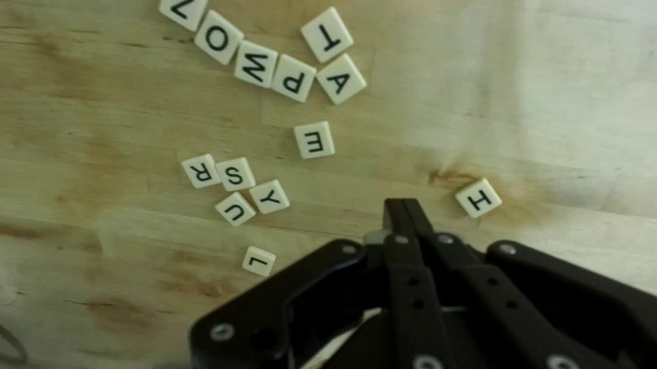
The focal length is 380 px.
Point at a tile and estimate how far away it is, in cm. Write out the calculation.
Location: (325, 32)
Endpoints: (309, 45), (344, 24)
Size in pixels = √((344 − 309)² + (45 − 24)²) = 41 px
Real size ≈ 1.9 cm
Depth = focal length × real size / size in pixels = 380 × 1.9 / 41 = 17.6 cm
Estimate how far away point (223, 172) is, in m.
0.219
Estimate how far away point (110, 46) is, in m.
0.195
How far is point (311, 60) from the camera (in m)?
0.185
